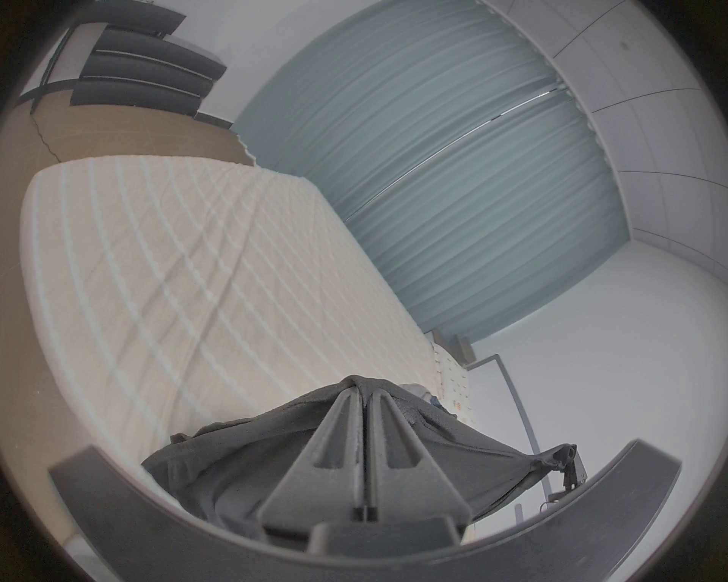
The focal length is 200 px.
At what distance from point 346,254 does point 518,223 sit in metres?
1.450

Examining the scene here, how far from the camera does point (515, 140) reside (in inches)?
41.96

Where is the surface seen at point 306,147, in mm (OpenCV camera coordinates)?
(-491, -1242, 1448)

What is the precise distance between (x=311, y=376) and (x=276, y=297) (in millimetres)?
227

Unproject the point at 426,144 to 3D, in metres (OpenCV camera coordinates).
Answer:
(0.490, -1.122, 1.262)

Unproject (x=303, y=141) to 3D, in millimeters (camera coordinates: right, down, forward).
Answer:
(-520, -1305, 1429)

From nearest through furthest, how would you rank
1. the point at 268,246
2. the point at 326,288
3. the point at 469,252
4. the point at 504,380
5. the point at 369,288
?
the point at 268,246
the point at 326,288
the point at 369,288
the point at 504,380
the point at 469,252

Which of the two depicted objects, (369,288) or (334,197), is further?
(334,197)

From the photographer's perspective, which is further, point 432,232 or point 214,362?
point 432,232

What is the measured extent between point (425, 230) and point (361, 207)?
0.560m

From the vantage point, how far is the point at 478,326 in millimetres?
1763

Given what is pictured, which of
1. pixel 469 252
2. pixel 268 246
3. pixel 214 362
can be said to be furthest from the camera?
pixel 469 252

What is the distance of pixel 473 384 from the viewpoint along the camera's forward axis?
4.603ft

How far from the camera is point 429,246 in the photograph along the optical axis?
62.00 inches

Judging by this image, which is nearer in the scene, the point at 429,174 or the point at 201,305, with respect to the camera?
the point at 201,305

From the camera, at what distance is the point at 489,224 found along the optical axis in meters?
1.389

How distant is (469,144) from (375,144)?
0.736 metres

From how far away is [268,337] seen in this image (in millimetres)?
424

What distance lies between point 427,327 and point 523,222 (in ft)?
4.246

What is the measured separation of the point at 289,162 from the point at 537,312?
2720mm

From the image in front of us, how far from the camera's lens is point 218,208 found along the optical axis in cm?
46.5

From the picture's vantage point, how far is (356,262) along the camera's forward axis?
3.796 ft

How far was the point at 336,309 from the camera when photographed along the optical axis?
28.45 inches
